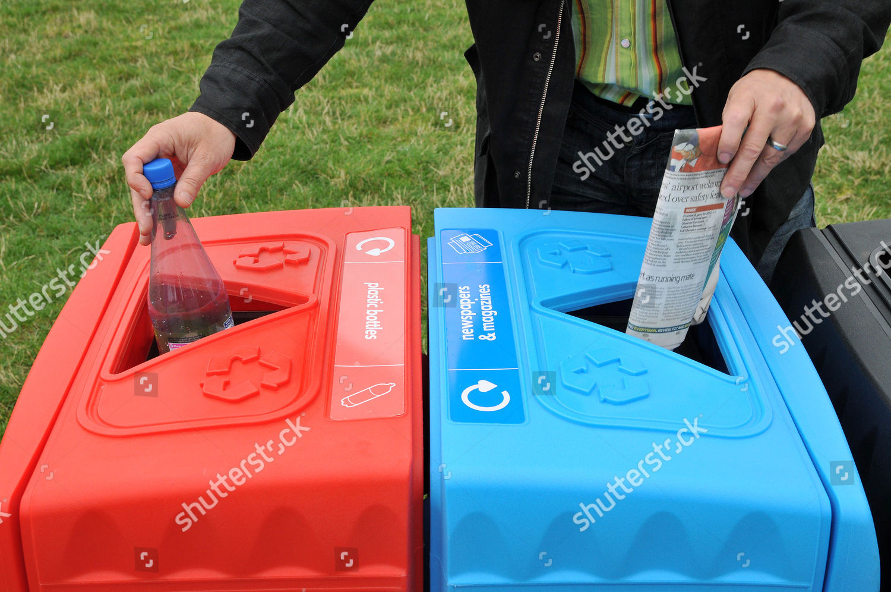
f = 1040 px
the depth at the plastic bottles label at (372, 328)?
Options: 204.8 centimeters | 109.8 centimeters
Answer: 109.8 centimeters
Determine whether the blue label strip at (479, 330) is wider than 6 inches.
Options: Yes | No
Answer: No
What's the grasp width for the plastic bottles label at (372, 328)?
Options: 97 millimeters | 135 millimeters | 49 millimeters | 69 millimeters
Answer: 69 millimeters
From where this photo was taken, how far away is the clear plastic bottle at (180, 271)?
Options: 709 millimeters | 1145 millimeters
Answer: 1145 millimeters
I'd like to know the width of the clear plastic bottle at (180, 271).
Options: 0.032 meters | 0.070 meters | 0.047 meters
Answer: 0.070 meters
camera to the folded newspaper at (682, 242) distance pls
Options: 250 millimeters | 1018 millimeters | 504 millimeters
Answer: 1018 millimeters
